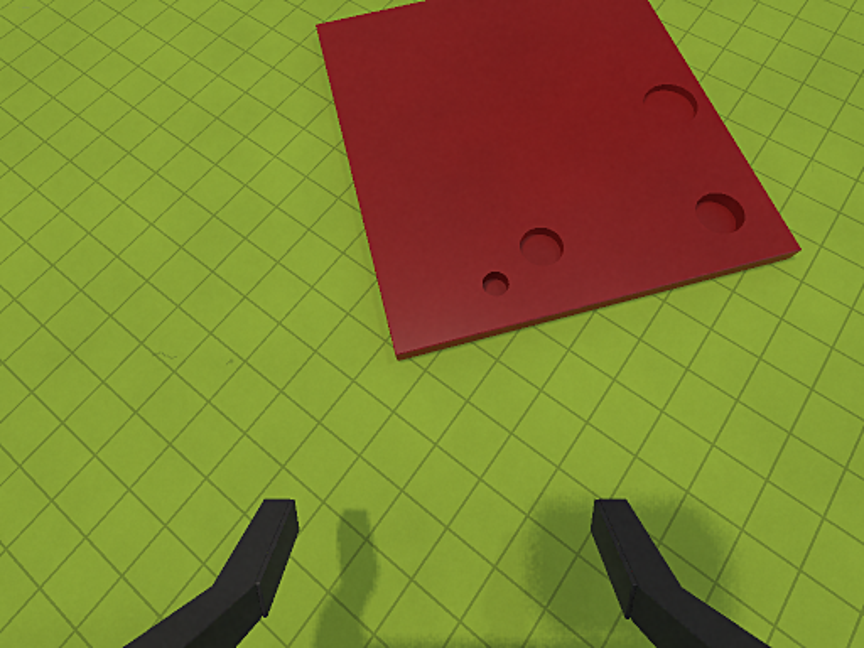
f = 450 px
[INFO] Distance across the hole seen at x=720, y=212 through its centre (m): 0.021 m
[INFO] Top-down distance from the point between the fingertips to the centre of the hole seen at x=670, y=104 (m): 0.214 m
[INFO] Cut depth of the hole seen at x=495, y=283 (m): 0.007 m
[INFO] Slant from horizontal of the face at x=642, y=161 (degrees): 0°
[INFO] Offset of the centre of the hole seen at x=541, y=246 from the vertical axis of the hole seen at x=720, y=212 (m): 0.081 m
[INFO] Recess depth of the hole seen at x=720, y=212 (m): 0.007 m
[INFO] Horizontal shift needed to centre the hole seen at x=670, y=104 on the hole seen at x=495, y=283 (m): 0.130 m
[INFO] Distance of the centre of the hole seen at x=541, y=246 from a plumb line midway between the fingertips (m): 0.114 m
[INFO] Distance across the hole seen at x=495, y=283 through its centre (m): 0.011 m
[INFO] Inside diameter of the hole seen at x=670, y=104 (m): 0.026 m
